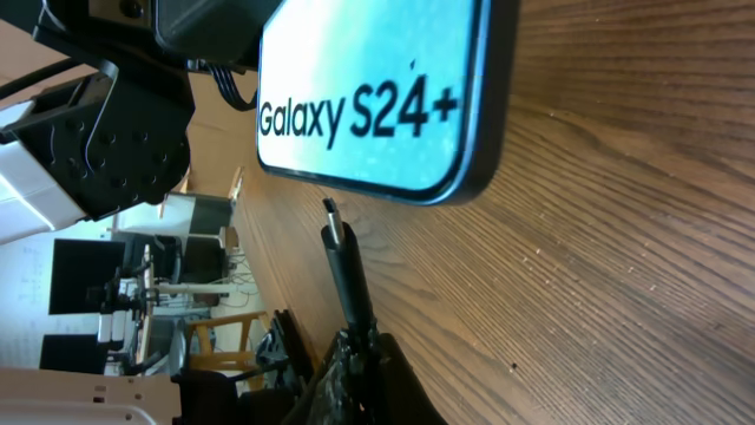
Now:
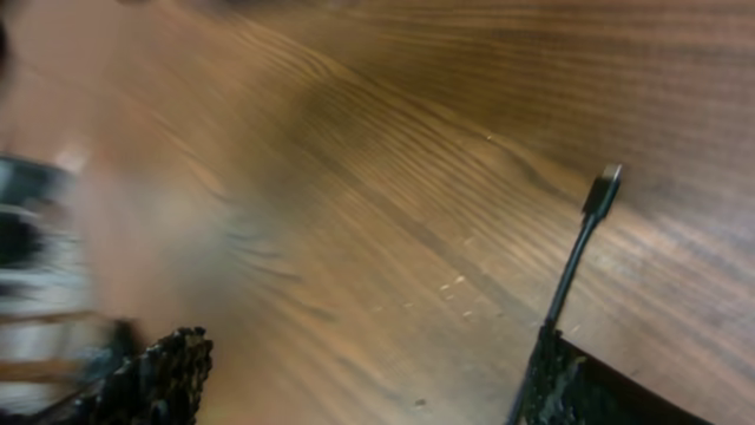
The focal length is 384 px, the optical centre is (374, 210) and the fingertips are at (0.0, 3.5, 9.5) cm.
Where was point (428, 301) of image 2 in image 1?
[513, 274]
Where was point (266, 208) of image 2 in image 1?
[374, 209]
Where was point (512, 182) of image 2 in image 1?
[578, 153]
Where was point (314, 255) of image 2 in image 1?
[415, 244]
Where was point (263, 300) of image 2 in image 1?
[380, 287]
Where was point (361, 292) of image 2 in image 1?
[456, 271]
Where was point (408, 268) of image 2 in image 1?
[492, 246]
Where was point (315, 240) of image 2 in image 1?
[415, 230]
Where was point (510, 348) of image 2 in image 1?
[588, 311]
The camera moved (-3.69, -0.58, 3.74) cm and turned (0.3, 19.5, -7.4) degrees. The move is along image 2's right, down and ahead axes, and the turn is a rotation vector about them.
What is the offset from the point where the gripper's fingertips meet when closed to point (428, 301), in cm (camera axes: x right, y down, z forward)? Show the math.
Match in image 1: (513, 274)
Lens distortion: small
Without the rotation = (513, 274) rotated by (-0.3, -19.5, 7.4) degrees = (368, 281)
Shift in x = 368 - 428 = -60 px
Pixels from centre = 368 - 374 = -6 px
Depth = (focal length · move right - pixels from centre · move ahead) / shift = (384 · (-3.69) - (-6) · 3.74) / (-60) = (-1416.96 - (-22.44)) / (-60) = -1394.52 / (-60) = 23.2 cm
Right of the camera = (x - centre x) · depth / focal length = (428 - 374) · 23.2 / 384 = 3.3 cm
Down from the camera = (y - centre y) · depth / focal length = (301 - 210) · 23.2 / 384 = 5.5 cm
Offset = (right, down, depth) - fingertips = (3.3, 5.5, 23.2) - (0.0, 3.5, 9.5) = (3.3, 2.0, 13.7) cm
Between the fingers? no
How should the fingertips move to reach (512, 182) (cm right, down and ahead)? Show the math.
Match in image 1: (578, 153)
Lens distortion: small
Without the rotation = (578, 153) rotated by (-0.3, -19.5, 7.4) degrees = (436, 177)
Shift in x = 436 - 512 = -76 px
Pixels from centre = 436 - 374 = 62 px
Depth = (focal length · move right - pixels from centre · move ahead) / shift = (384 · (-3.69) - 62 · 3.74) / (-76) = (-1416.96 - 231.88) / (-76) = -1648.84 / (-76) = 21.7 cm
Right of the camera = (x - centre x) · depth / focal length = (512 - 374) · 21.7 / 384 = 7.8 cm
Down from the camera = (y - centre y) · depth / focal length = (182 - 210) · 21.7 / 384 = -1.6 cm
Offset = (right, down, depth) - fingertips = (7.8, -1.6, 21.7) - (0.0, 3.5, 9.5) = (7.8, -5.1, 12.2) cm
Between the fingers? no
